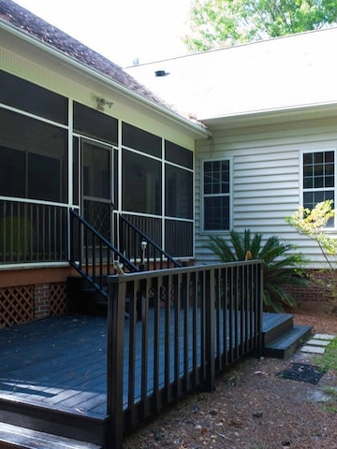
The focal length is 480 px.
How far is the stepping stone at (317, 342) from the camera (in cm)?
640.2
